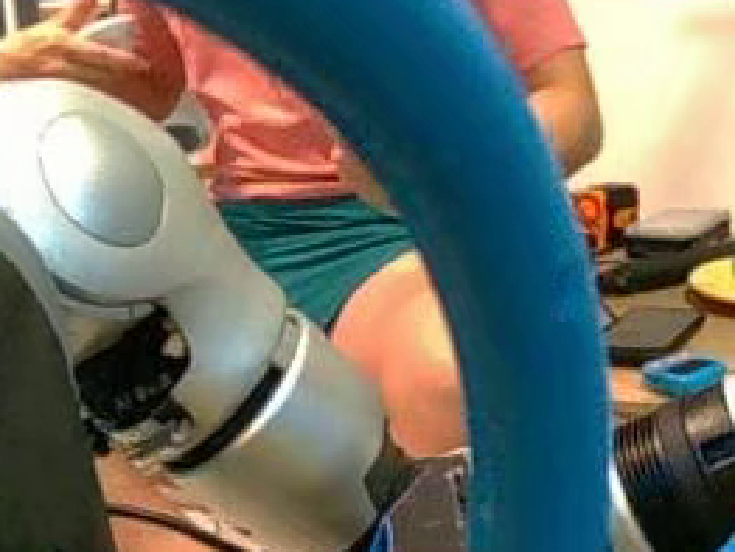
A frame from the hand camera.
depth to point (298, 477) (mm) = 353
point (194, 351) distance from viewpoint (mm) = 326
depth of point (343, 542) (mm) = 373
